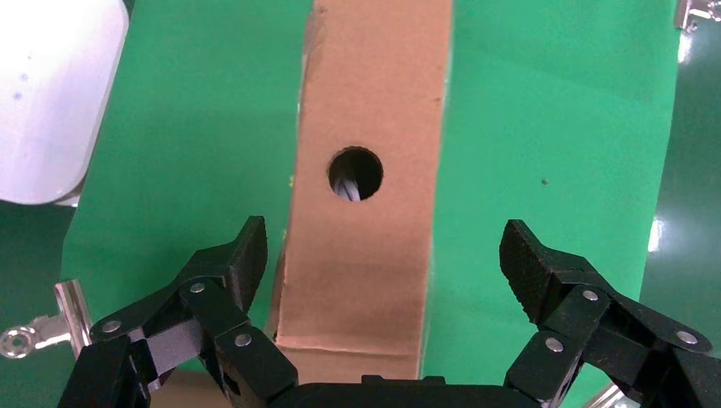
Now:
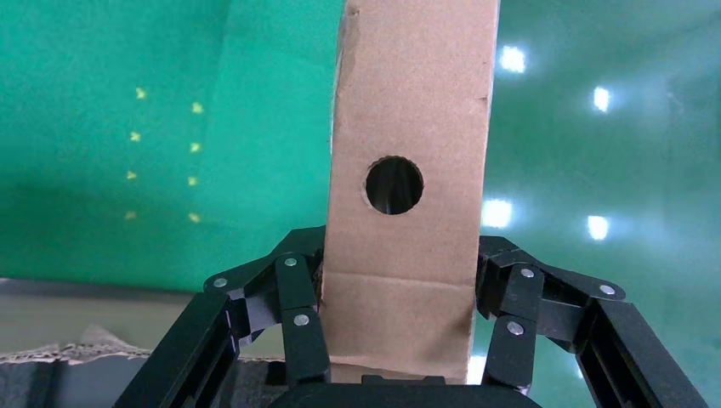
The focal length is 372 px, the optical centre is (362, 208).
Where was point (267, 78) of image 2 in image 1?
[455, 88]
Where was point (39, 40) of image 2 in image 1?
[186, 56]
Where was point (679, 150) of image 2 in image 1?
out of view
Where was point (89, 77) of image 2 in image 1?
[237, 98]
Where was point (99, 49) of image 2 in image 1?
[250, 61]
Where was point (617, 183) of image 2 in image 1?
out of view
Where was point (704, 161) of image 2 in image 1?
out of view
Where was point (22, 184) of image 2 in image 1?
[160, 236]
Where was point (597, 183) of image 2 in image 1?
out of view
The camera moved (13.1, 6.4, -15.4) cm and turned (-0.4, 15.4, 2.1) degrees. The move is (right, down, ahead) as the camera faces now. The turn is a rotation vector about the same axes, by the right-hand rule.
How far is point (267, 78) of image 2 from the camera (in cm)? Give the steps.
In image 1: (455, 88)
Lens distortion: small
Without the rotation = (455, 88) rotated by (0.4, -15.4, -2.1) degrees = (349, 87)
Disparity in x = 349 - 267 = 82 px
Pixels from centre = 349 - 362 = -13 px
Depth = (focal length * move right - pixels from centre * move ahead) / disparity = (372 * 13.1 - (-13) * (-15.4)) / 82 = (4873.2 - 200.2) / 82 = 4673 / 82 = 57.0 cm
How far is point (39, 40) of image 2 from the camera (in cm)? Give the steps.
In image 1: (186, 56)
Lens distortion: small
Without the rotation = (186, 56) rotated by (0.4, -15.4, -2.1) degrees = (34, 33)
Disparity in y = 33 - 40 = -7 px, too small to triangulate
Depth by eye: about 46.5 cm
